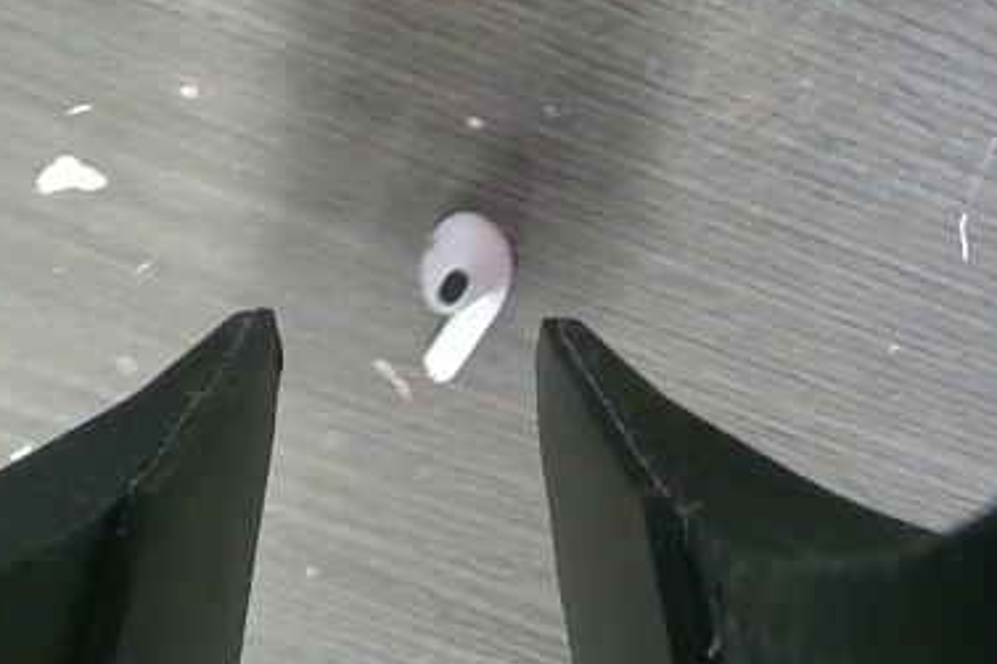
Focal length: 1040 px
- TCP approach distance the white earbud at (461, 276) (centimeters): 2.0
